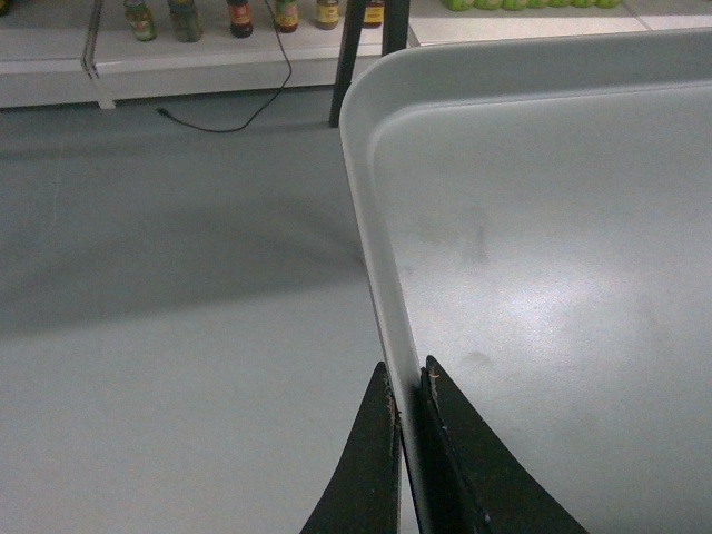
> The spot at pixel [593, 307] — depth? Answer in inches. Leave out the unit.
4.4
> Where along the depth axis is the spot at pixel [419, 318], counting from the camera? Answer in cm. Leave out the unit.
10.8
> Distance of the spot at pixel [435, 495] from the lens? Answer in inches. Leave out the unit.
3.2
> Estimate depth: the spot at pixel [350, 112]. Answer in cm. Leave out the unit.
12.8
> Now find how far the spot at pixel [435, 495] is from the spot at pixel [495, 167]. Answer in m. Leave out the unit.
0.094
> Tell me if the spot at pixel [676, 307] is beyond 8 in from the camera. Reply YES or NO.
NO
